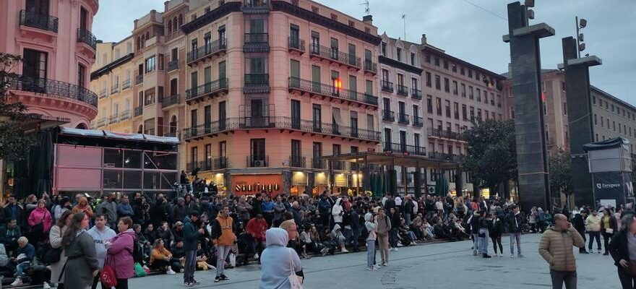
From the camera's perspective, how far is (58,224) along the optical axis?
9117 mm

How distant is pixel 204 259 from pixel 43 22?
17.5 metres

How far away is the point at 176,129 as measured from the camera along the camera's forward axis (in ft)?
160

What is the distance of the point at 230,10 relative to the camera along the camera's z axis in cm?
4375

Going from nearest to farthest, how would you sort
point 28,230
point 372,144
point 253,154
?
point 28,230 → point 253,154 → point 372,144

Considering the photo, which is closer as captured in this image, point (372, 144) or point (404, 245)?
point (404, 245)

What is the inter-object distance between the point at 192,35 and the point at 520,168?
30310 mm

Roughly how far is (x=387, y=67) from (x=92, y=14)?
1204 inches

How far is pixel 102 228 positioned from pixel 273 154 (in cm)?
3380

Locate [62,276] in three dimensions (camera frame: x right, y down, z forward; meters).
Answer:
(-4.15, 2.14, 8.77)

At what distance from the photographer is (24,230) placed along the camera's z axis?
1552 centimetres

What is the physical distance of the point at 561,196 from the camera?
67.0 meters

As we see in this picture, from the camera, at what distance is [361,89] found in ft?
165

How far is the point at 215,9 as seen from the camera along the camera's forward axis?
44656 millimetres

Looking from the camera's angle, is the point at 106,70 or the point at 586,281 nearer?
the point at 586,281

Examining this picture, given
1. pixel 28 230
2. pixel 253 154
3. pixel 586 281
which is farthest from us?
pixel 253 154

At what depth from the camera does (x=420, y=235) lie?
26.1 meters

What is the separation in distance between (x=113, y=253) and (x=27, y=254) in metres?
6.98

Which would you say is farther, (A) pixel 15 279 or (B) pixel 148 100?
(B) pixel 148 100

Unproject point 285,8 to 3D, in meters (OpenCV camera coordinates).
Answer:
(-2.67, -11.08, 43.84)

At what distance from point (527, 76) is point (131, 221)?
27241 mm

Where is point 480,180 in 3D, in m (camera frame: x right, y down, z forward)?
(15.64, 3.43, 51.75)

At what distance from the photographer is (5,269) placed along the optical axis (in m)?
13.7
